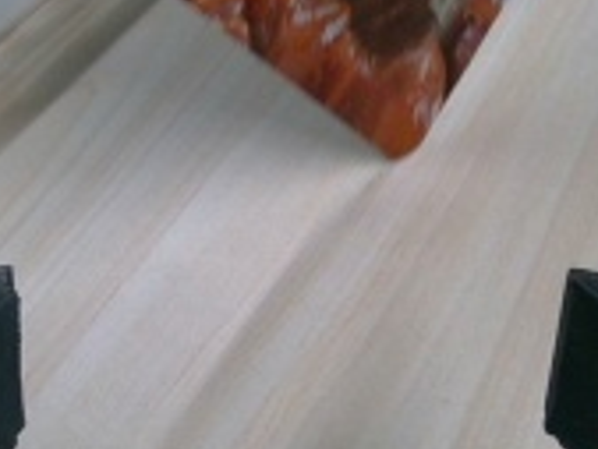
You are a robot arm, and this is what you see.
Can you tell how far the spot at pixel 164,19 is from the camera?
Roughly 23.8 centimeters.
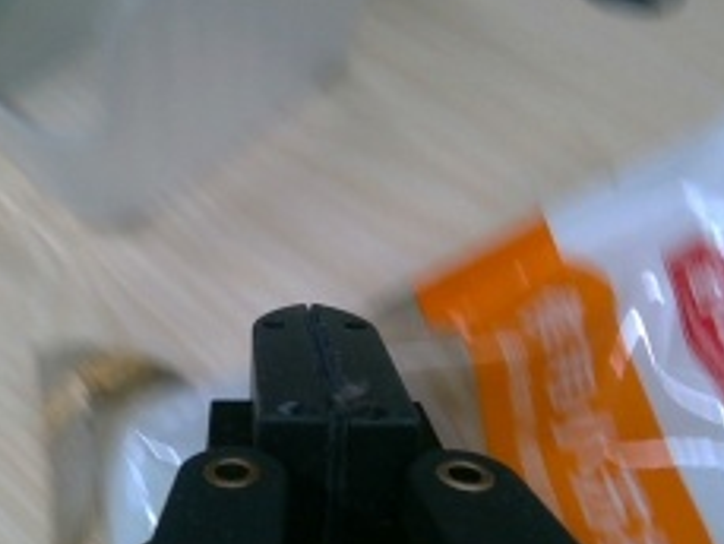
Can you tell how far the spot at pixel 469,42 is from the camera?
Roughly 28.7 centimeters.
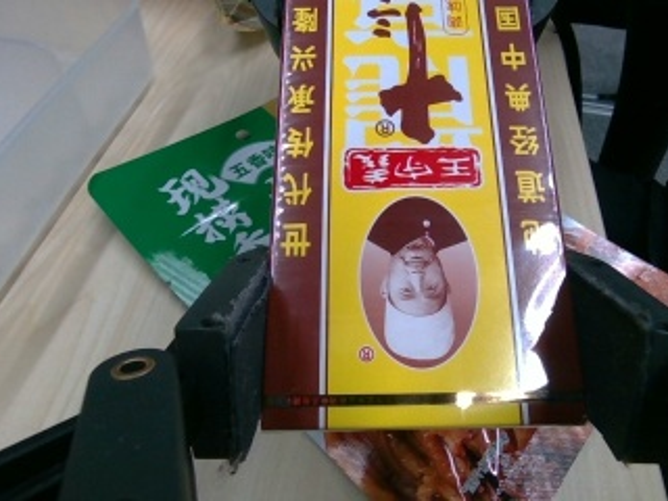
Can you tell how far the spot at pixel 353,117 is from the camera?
Roughly 9.8 centimeters.
